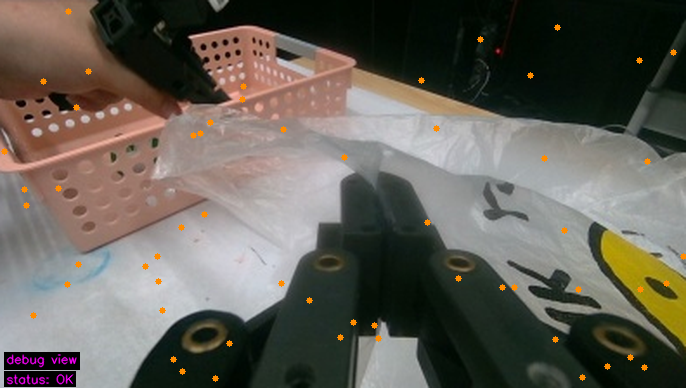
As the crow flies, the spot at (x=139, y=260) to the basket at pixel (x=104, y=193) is 53 millimetres.
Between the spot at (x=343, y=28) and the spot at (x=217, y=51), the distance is 1056 millimetres.
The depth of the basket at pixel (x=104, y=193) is 256 millimetres.
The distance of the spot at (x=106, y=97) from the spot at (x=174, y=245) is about 128 millimetres.
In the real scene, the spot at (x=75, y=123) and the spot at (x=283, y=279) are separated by 316 millimetres, point to point.
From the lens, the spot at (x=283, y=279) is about 252 millimetres away.
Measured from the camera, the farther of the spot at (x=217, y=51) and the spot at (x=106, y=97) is the spot at (x=217, y=51).
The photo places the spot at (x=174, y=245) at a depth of 279 millimetres.
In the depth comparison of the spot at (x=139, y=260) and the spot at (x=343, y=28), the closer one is the spot at (x=139, y=260).
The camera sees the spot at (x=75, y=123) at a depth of 398 millimetres.
